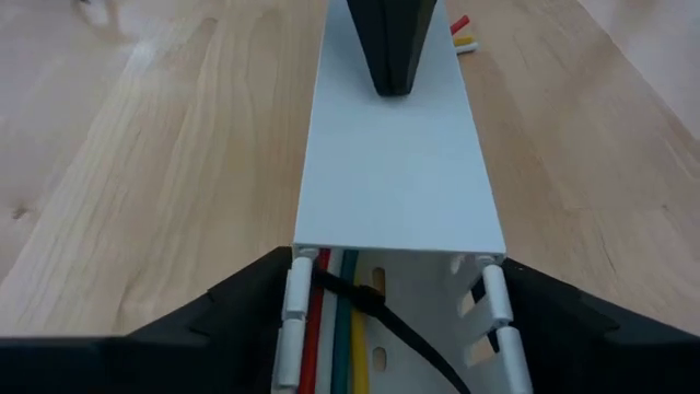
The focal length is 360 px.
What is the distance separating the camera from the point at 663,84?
0.666ft

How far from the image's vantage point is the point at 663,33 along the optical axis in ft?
0.777

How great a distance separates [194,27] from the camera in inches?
8.73

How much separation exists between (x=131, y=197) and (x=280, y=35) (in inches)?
5.28

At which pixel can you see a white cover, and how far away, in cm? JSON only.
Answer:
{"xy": [396, 164], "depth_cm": 10.0}

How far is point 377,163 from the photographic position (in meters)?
0.100

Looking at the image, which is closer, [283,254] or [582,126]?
[283,254]

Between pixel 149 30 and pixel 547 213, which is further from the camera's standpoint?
pixel 149 30

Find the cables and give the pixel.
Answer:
(328,327)

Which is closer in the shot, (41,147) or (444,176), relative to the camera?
(444,176)

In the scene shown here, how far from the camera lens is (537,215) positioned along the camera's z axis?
146 mm

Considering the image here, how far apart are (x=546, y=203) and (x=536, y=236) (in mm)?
19

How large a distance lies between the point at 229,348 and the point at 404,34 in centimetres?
9.9

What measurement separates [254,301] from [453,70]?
0.102 metres

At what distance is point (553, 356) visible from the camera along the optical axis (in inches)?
2.74

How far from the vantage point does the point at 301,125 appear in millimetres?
173

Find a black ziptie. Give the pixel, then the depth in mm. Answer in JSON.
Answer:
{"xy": [377, 312], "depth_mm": 116}

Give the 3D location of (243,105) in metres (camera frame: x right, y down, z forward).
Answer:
(-0.055, -0.048, 0.180)

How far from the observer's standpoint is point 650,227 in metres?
0.144

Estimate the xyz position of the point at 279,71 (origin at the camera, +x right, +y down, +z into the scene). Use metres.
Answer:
(-0.041, -0.072, 0.198)
